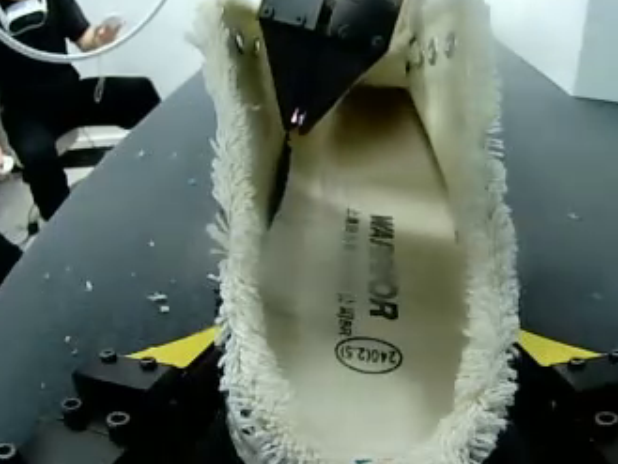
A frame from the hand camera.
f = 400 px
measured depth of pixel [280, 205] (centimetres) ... 14.4
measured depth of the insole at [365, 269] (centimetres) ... 12.6
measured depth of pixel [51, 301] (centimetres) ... 15.0
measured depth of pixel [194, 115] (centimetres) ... 30.1
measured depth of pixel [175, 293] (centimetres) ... 15.3
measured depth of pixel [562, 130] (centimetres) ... 25.1
